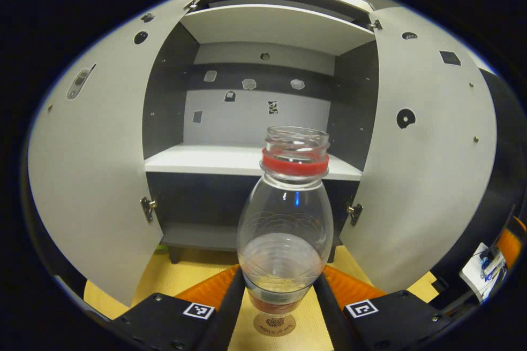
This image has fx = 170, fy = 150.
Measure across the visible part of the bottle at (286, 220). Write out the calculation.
Physical span ≈ 5.3 cm
Edges: (240, 217), (332, 224)
Span in pixels = √((332 - 240)² + (224 - 217)²) = 92 px
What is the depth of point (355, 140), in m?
0.390
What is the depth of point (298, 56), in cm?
43.0
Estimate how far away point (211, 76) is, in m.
0.420
